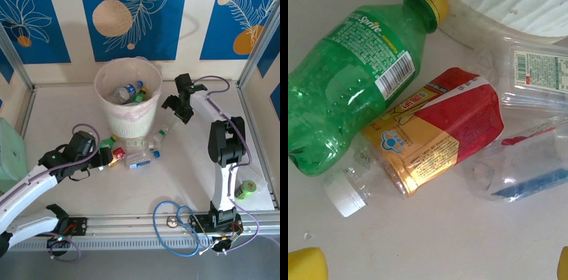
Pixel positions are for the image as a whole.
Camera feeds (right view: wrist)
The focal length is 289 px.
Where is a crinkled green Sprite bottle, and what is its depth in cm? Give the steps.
Location: (323, 88)
Edges: (322, 39), (391, 103)
Span in pixels = sqrt((391 - 322)**2 + (103 - 39)**2) = 94 px
Physical span ~ 5.6 cm
Distance = focal length * physical span / span in pixels = 289 * 5.6 / 94 = 17.2 cm
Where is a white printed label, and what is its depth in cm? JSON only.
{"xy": [547, 75], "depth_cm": 22.5}
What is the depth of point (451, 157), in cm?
19.8
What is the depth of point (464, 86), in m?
0.196
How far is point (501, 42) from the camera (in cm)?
22.0
